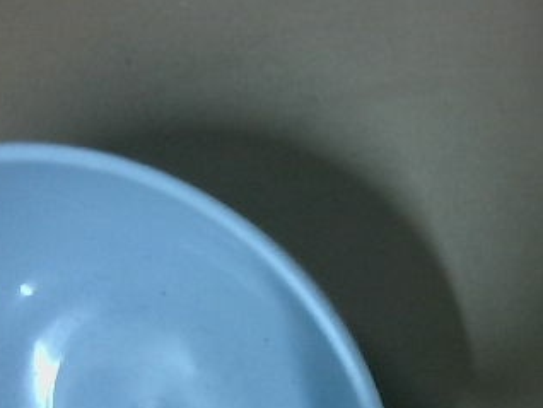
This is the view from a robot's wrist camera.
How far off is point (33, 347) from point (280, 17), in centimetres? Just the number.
9.9
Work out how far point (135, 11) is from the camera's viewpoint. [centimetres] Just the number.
19.0
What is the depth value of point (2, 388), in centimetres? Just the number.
20.0
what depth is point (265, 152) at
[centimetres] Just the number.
18.6
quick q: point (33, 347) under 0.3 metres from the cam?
yes
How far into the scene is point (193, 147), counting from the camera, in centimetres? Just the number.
19.0
